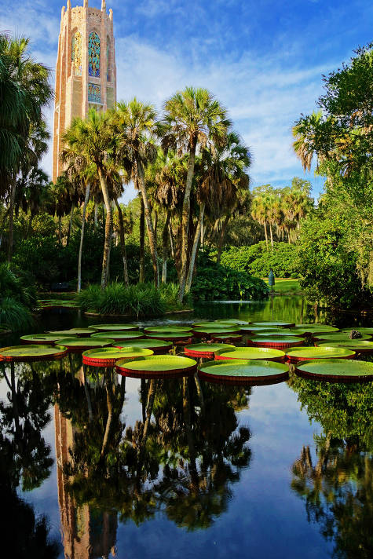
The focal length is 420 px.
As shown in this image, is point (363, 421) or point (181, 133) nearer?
point (363, 421)

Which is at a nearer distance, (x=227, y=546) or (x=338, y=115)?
(x=227, y=546)

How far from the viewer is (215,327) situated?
12.4m

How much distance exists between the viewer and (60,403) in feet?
19.7

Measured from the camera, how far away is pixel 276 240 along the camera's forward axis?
66.5 meters

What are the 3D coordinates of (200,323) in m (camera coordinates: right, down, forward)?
(0.45, 1.40, 13.13)

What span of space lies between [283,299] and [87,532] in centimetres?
3206

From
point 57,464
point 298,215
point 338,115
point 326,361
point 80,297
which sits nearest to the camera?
point 57,464

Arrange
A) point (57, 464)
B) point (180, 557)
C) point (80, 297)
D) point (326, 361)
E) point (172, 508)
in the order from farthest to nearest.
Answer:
point (80, 297) → point (326, 361) → point (57, 464) → point (172, 508) → point (180, 557)

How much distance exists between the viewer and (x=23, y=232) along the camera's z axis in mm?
41712

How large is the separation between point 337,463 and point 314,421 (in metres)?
1.42

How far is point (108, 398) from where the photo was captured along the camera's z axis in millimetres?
6252

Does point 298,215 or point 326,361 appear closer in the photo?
point 326,361

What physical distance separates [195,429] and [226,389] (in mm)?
1928

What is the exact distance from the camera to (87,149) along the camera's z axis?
907 inches

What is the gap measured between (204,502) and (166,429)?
1.73 metres

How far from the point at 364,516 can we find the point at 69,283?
112ft

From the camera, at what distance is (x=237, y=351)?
864 cm

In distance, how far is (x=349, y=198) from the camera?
14079 millimetres

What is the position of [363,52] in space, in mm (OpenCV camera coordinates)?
(5588, -7165, 13246)

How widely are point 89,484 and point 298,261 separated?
1909cm

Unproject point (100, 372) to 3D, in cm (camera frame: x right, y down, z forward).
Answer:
(-165, 178, 792)

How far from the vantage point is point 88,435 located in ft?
15.6
